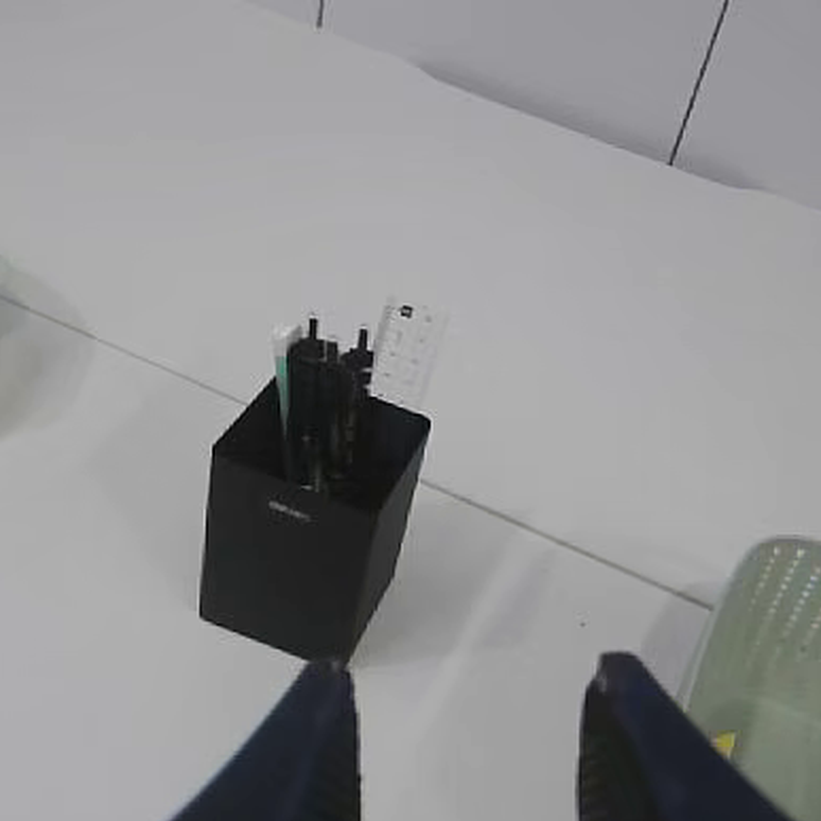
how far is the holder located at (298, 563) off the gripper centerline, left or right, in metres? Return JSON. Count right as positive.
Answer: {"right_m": -0.066}
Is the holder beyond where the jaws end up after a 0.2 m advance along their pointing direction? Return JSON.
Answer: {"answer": true}
